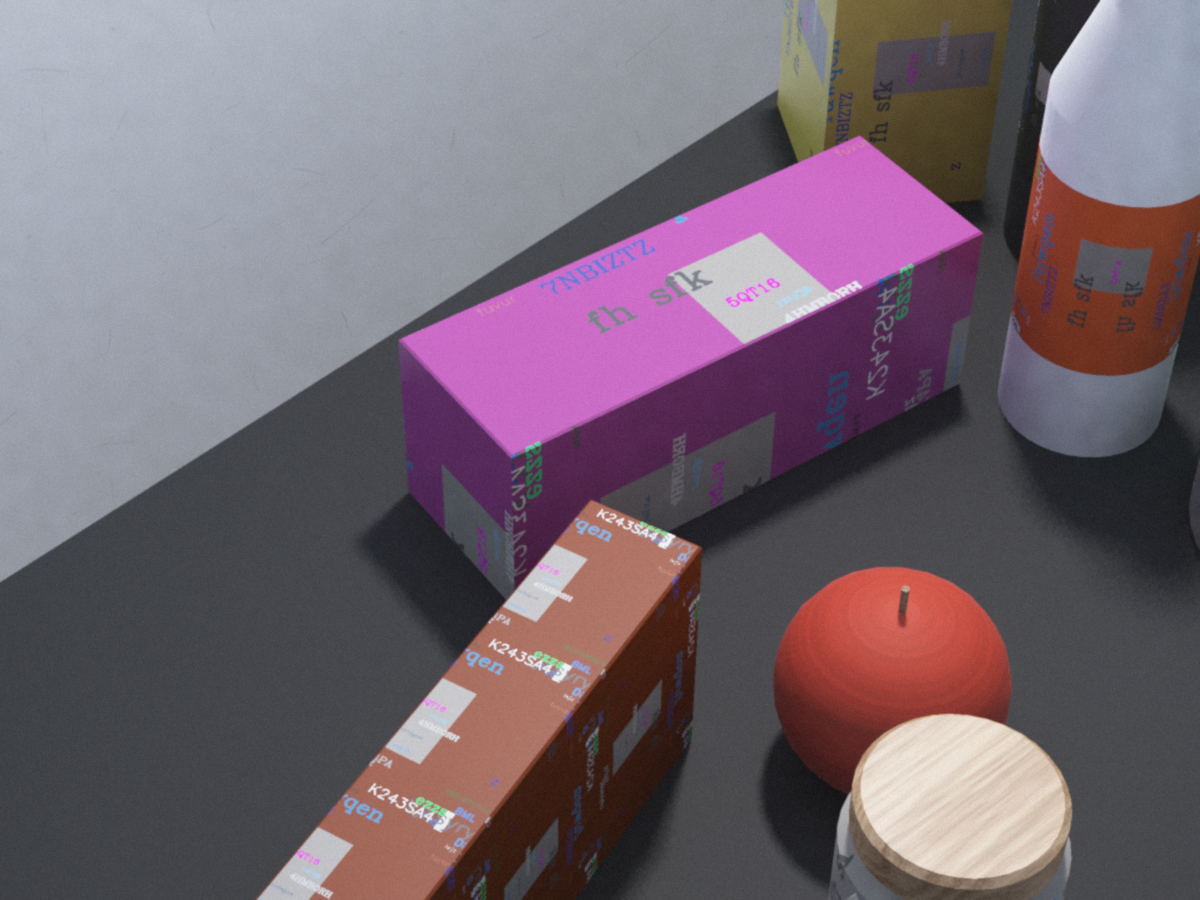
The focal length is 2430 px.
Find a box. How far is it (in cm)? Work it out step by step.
Location: (689, 358)
Opposite edges: (408, 490), (982, 236)
Span in the image = sqrt((982 - 408)^2 + (490 - 236)^2) = 628 px
True span ≈ 22.0 cm
Depth = focal length * true span / span in the image = 2430 * 22.0 / 628 = 85.1 cm
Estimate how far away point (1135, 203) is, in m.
0.795
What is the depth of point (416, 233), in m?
1.509
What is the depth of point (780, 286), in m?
0.830
